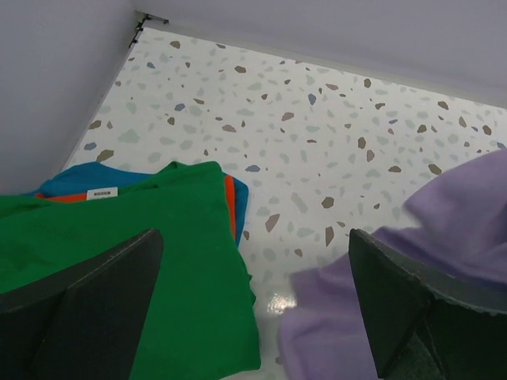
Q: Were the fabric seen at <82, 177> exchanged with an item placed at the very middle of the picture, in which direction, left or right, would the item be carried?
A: left
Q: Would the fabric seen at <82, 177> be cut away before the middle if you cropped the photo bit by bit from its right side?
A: no
